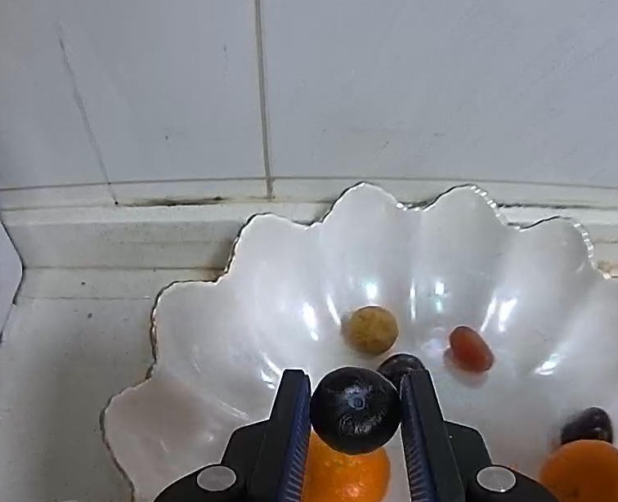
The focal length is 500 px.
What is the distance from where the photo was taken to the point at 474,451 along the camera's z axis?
82 mm

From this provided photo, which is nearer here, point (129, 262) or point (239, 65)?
point (239, 65)

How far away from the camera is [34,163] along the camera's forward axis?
0.953 feet

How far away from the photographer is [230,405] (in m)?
0.23

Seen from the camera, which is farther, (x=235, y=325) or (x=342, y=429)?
(x=235, y=325)

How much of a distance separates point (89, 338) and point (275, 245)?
0.14 meters

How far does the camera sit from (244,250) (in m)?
0.25

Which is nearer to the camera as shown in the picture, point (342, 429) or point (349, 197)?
point (342, 429)

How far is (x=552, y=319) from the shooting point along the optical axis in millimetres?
267

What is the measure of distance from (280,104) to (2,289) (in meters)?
0.22

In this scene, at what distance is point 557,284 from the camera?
0.870 feet

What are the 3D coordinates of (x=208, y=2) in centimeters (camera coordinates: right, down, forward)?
(-5.1, -12.1, 22.1)

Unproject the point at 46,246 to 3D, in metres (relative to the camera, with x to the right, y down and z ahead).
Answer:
(-0.187, -0.003, 0.322)

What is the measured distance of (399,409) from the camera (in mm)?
112

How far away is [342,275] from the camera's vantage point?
0.28 meters

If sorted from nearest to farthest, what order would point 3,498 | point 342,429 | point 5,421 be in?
point 342,429 → point 3,498 → point 5,421

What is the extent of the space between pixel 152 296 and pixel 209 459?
0.453 ft

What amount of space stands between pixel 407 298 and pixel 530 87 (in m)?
0.14

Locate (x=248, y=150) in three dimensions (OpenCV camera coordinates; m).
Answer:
(-0.035, -0.058, 0.288)

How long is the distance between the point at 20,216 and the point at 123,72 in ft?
0.46

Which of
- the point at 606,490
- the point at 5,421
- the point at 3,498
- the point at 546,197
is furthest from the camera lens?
the point at 546,197

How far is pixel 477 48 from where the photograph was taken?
0.770 feet

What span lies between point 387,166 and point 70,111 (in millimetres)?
192
